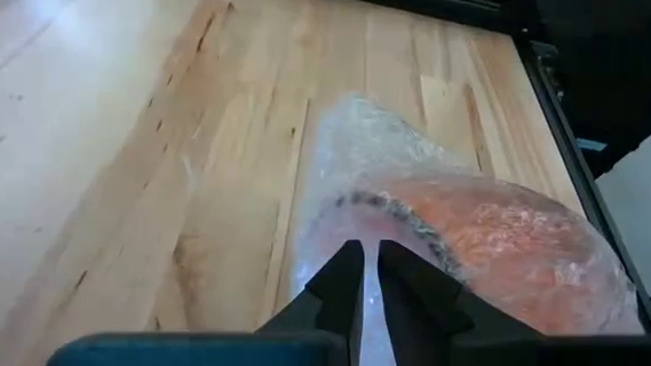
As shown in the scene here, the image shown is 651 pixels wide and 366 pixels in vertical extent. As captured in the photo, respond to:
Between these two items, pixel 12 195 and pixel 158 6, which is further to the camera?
pixel 158 6

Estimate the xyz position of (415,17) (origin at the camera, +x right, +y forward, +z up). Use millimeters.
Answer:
(94, 381, 170)

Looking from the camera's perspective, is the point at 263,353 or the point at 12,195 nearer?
the point at 263,353

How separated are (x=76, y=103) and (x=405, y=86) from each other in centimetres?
23.3

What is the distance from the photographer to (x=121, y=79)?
0.25 metres

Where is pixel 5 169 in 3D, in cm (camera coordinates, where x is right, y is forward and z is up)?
(-16.6, 19.7, 0.7)

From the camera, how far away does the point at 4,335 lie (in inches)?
5.95

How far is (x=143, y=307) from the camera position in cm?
16.6

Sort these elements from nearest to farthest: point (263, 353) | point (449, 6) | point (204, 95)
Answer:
point (263, 353)
point (204, 95)
point (449, 6)

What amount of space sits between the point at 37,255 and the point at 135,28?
0.629 ft

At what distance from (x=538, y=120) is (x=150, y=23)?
0.33 meters

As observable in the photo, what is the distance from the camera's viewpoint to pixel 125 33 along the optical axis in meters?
0.28

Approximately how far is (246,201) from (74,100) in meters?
0.13

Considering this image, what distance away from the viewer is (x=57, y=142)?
21.3 cm

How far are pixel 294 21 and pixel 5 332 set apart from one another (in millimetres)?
293

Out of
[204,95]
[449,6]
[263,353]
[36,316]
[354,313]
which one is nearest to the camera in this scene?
[263,353]

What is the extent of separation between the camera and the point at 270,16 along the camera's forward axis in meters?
0.33

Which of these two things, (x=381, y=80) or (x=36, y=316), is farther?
(x=381, y=80)

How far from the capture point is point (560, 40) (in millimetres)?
395

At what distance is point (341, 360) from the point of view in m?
0.04

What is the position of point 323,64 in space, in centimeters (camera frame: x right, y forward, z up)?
(-0.1, 30.2, 9.6)

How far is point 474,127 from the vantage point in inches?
11.28

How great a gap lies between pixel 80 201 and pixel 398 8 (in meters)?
0.34
